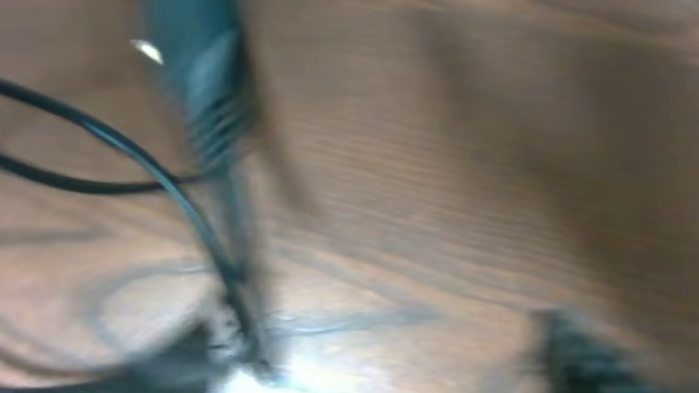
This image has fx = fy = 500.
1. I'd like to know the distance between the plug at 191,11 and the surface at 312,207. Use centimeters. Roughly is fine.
roughly 15 centimeters
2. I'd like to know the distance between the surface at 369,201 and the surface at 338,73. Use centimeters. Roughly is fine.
roughly 8 centimeters
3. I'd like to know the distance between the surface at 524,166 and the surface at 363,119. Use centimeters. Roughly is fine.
roughly 10 centimeters
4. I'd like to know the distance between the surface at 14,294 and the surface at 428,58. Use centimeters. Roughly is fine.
roughly 28 centimeters
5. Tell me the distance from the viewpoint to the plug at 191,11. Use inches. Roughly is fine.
The plug at 191,11 sits about 12 inches away.
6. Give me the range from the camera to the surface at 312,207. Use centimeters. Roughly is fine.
That's 29 centimeters.
